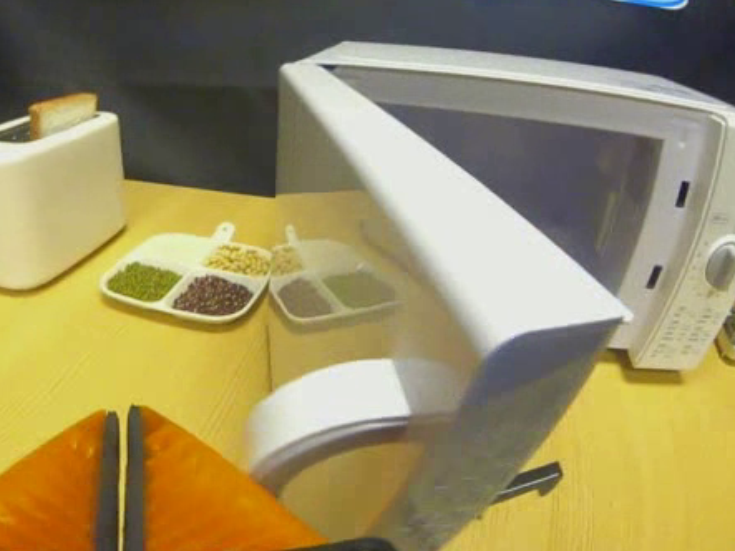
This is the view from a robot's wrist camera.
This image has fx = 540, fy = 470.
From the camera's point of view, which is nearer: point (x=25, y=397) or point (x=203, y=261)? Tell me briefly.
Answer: Looks like point (x=25, y=397).
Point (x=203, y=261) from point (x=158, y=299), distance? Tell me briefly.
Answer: Approximately 3.7 inches.
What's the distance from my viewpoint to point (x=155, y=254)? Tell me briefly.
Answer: Roughly 22.1 inches.
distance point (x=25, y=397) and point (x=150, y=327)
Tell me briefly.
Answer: About 5.5 inches apart.
